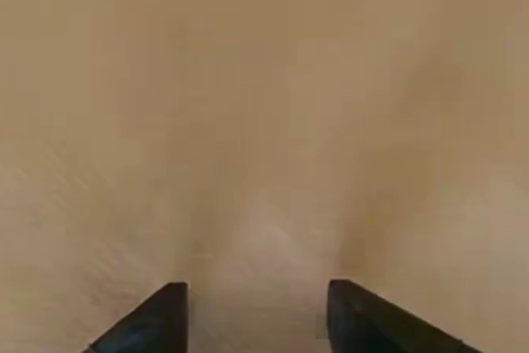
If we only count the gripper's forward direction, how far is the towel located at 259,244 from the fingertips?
The towel located at 259,244: 12 mm.
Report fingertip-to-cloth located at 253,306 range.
About 7 mm.
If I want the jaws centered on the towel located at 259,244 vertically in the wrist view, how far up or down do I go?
A correction of 9 mm up.
